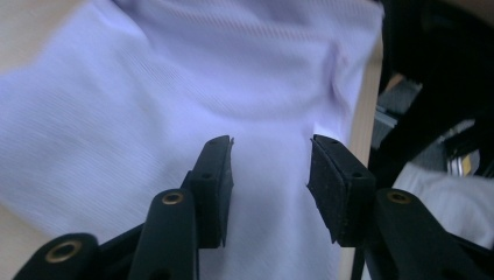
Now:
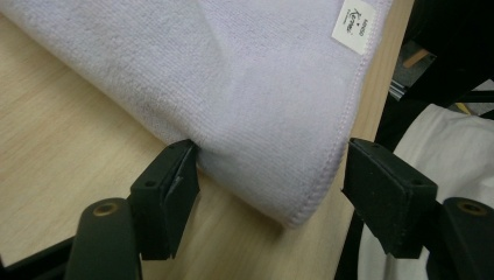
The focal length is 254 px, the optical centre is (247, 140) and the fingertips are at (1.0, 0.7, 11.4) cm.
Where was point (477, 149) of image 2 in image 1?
[452, 214]
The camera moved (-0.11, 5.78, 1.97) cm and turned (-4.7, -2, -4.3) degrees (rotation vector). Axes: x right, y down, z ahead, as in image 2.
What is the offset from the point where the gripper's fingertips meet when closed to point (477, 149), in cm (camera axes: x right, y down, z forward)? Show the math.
In image 1: (452, 214)
Lens distortion: small
With the camera's turn undone = (452, 214) rotated by (4.7, 2, 4.3) degrees = (457, 209)
Disparity in y = 209 - 149 = 60 px
Pixels from centre = 209 - 140 = 69 px
Depth = (focal length * move down - pixels from centre * move ahead) / disparity = (254 * 5.78 - 69 * 1.97) / 60 = (1468.12 - 135.93) / 60 = 1332.19 / 60 = 22.2 cm
Right of the camera: about 20.3 cm
Down from the camera: about 0.9 cm
Offset = (right, down, depth) - fingertips = (20.3, 0.9, 22.2) - (1.0, 0.7, 11.4) = (19.3, 0.2, 10.8) cm
Would the fingertips close on that exact spot? no
